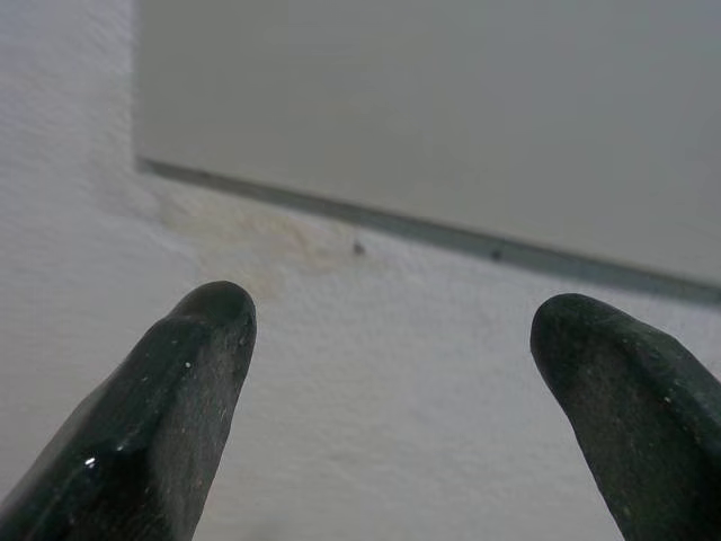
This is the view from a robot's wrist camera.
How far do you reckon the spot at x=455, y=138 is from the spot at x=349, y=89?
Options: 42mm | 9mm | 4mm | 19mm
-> 42mm
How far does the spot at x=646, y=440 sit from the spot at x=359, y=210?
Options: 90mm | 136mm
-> 136mm
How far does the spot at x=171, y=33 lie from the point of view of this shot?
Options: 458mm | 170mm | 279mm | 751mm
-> 170mm
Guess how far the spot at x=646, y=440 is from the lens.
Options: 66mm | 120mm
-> 66mm
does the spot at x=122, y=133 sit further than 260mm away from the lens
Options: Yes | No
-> No
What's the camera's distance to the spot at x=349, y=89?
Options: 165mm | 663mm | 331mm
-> 165mm
